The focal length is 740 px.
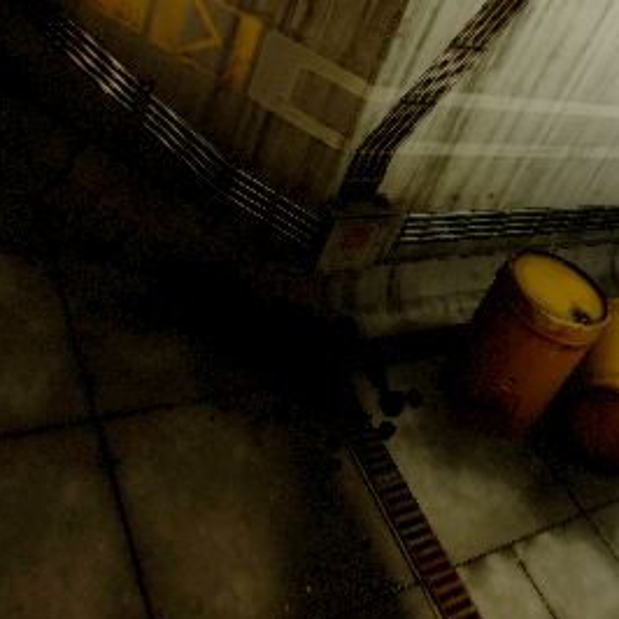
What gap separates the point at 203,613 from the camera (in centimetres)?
425

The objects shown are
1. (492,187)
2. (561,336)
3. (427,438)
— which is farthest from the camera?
(492,187)

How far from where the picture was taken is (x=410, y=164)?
5.31 metres

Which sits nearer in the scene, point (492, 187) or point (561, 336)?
point (561, 336)

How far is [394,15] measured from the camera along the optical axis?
14.0 feet

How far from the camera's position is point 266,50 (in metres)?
4.80

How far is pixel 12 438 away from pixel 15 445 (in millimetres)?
49

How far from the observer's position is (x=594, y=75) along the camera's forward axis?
5.46m

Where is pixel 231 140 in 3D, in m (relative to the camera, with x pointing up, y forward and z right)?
(1.25, 5.32, -0.56)

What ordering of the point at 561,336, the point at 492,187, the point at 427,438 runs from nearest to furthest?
1. the point at 561,336
2. the point at 427,438
3. the point at 492,187

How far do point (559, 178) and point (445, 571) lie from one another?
3.33m

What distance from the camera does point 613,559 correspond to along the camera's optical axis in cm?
531

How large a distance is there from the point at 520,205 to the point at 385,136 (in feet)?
6.46

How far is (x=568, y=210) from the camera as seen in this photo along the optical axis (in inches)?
264

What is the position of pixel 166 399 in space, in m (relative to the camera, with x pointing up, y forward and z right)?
(-0.50, 5.06, -0.89)

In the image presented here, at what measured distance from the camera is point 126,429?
4.82m

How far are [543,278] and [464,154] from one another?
1.09 metres

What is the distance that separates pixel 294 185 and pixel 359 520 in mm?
2198

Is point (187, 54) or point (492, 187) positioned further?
point (492, 187)

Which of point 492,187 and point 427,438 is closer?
point 427,438

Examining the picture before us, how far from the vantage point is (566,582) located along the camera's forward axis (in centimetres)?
507

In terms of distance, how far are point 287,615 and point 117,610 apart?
870 mm

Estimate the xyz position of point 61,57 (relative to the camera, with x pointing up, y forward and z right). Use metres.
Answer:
(1.99, 5.67, -1.93)
